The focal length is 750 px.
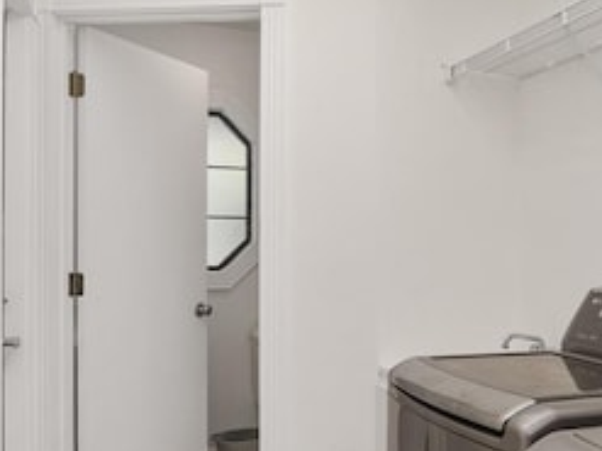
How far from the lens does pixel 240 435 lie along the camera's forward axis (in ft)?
13.0

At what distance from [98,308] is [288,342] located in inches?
33.2

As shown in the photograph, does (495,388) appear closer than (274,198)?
Yes

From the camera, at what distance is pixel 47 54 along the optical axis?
2.93 m

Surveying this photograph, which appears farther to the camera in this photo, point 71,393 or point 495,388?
point 71,393

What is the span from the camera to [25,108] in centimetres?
284

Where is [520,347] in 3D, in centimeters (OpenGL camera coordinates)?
(78, -44, -255)

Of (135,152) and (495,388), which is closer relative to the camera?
(495,388)

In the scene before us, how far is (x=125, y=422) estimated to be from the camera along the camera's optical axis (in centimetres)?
316

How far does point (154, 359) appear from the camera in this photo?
3.30 metres

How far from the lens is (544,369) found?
1625 millimetres

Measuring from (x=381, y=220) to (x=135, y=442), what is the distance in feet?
4.69

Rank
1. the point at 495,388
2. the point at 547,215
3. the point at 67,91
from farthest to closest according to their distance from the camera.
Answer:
the point at 67,91
the point at 547,215
the point at 495,388

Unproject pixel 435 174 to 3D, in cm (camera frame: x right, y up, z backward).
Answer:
(49, 18, -265)

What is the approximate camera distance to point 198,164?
11.9 ft

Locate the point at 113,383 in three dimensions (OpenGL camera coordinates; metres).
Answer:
(-0.71, -0.63, -3.13)

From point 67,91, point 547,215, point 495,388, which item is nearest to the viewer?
point 495,388

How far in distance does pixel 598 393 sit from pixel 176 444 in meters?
2.45

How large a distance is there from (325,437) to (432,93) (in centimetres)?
128

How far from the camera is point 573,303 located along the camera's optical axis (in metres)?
2.34

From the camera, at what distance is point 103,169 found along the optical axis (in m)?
3.14

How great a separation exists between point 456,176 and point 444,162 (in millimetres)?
70

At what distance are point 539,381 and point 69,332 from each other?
2.04m
